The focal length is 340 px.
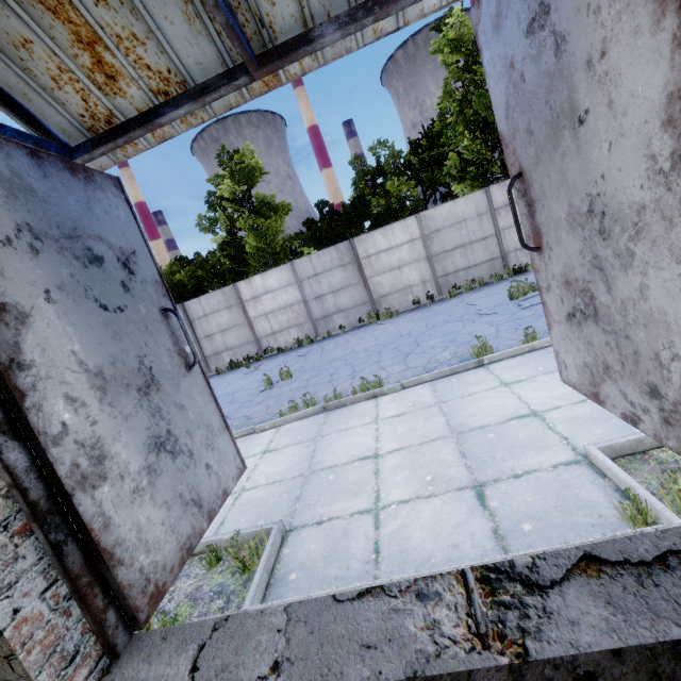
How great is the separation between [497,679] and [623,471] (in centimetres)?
256

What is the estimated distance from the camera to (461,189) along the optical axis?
1822cm

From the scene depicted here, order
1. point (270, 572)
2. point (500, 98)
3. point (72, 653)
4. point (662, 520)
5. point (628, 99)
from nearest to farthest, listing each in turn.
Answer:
point (628, 99)
point (72, 653)
point (500, 98)
point (662, 520)
point (270, 572)

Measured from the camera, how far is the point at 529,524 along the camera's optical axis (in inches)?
105

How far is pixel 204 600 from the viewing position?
308cm

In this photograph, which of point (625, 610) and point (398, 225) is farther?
point (398, 225)

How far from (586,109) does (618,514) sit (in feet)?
8.93

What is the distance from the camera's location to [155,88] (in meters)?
2.25

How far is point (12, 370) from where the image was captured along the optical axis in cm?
126

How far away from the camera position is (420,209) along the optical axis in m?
22.4

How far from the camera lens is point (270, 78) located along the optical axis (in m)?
2.35

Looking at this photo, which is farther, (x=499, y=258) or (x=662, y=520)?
(x=499, y=258)

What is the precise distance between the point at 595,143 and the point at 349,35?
177 cm

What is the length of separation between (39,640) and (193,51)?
2.97m

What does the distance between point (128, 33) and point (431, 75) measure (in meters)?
91.1

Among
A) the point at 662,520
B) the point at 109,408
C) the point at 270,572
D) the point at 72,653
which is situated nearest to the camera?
the point at 72,653

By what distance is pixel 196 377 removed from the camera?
232 centimetres

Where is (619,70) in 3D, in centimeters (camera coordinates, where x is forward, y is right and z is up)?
(104, 85, 82)

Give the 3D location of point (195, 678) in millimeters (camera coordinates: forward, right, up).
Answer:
(1148, -490, -1139)

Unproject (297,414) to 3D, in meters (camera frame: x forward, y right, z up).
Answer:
(6.62, -0.84, -1.44)

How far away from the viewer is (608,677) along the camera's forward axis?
31.7 inches

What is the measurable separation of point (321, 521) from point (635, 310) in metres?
3.29
